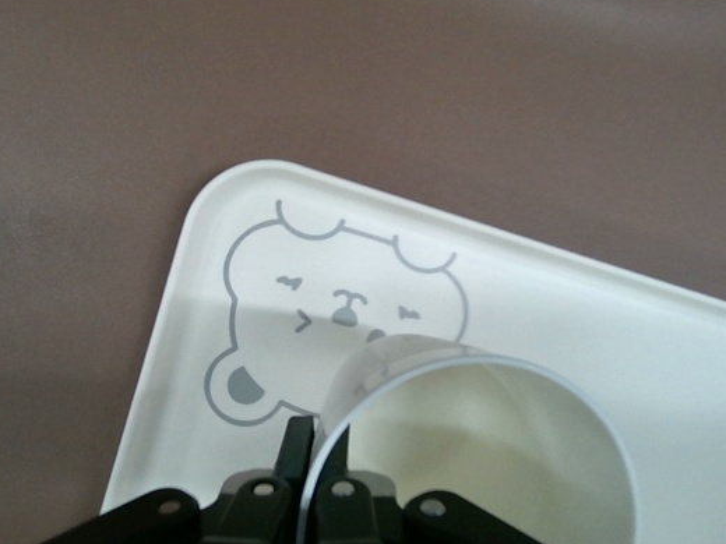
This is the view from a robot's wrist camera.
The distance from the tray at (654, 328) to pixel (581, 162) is 8.5 centimeters.
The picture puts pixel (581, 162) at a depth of 24.7 centimeters.
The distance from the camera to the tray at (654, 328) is 25.4 centimeters.
